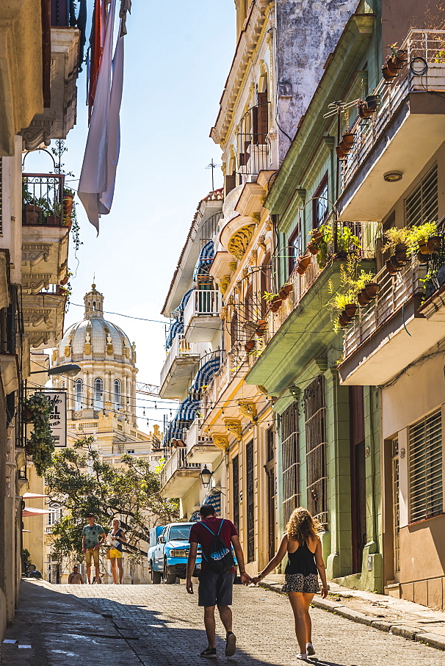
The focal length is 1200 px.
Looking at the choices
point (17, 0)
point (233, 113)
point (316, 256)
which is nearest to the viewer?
point (17, 0)

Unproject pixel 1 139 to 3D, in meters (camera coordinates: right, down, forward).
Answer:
(-1.23, -1.07, 6.68)

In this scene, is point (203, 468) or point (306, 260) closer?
point (306, 260)

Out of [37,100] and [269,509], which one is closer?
[37,100]

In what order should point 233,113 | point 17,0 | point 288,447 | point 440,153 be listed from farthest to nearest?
1. point 233,113
2. point 288,447
3. point 440,153
4. point 17,0

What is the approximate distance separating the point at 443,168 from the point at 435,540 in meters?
4.94

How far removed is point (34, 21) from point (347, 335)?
12.3 m

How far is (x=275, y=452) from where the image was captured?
93.0 feet

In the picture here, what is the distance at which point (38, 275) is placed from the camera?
20437 mm

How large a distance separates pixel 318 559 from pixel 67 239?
28.3ft

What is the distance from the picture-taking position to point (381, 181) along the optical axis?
17275mm

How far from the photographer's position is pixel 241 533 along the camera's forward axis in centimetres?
3317

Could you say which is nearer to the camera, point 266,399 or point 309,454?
point 309,454

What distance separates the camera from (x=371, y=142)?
16.6 metres

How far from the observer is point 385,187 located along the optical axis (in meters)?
17.5

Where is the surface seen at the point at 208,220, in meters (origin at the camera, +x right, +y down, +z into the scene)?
(-0.45, -3.70, 39.65)

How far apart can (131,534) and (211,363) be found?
28.0 meters

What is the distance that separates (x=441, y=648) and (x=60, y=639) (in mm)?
4295

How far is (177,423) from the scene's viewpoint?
44696 mm

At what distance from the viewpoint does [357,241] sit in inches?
785

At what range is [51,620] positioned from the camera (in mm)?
16010

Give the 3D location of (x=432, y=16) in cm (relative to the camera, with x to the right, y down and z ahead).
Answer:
(328, -493, 1874)

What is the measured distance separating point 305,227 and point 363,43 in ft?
18.5
